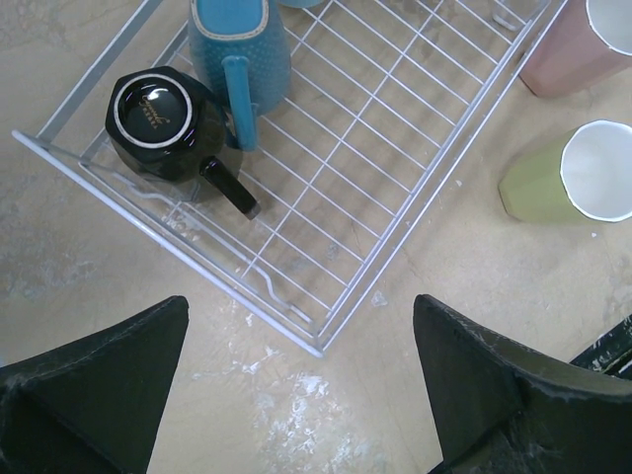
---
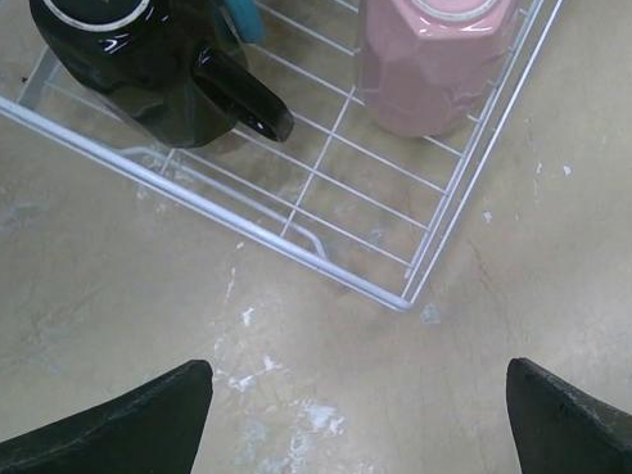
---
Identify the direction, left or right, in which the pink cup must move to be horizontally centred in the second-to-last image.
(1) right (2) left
(2)

